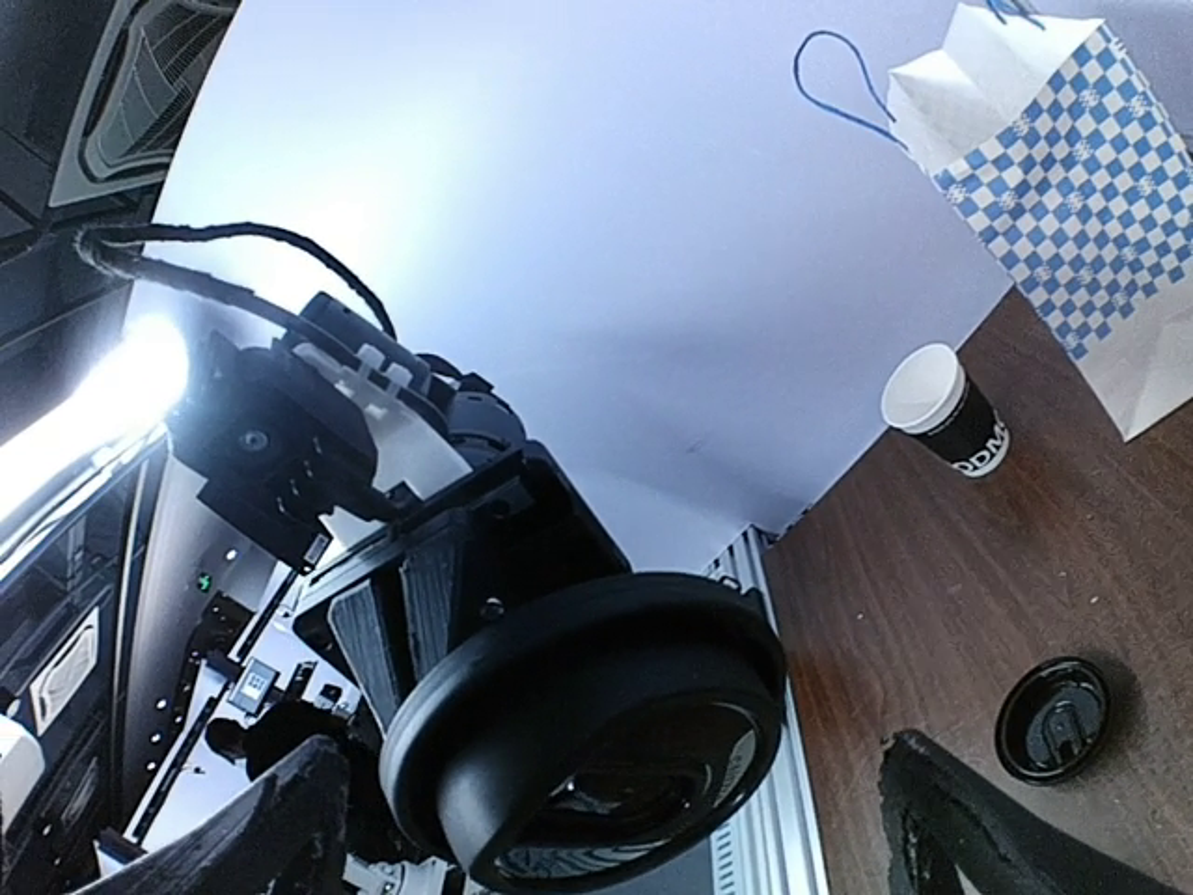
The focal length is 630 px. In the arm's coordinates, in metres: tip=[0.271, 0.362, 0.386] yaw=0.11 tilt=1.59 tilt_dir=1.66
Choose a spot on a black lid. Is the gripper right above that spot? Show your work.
Black lid: pixel (1054, 716)
Going straight down, the gripper lands at: (616, 781)
Gap right in the image ≈ 0.012 m
Gap up in the image ≈ 0.168 m
Image right, in the arm's axes = (cos(yaw), sin(yaw)) = (cos(0.11), sin(0.11)) = (0.994, 0.110)
Image up, in the arm's axes = (-sin(yaw), cos(yaw)) = (-0.110, 0.994)
Move = gap right × image right + gap up × image up = 0.012 × (0.994, 0.110) + 0.168 × (-0.110, 0.994) = (-0.007, 0.168) m
New position = tip + move = (0.271, 0.362) + (-0.007, 0.168) = (0.264, 0.530) m
Distance to move = √((-0.007)² + 0.168²) = 0.168 m
Lined up (within 0.02 m)? 0.168 ≥ 0.02, so no
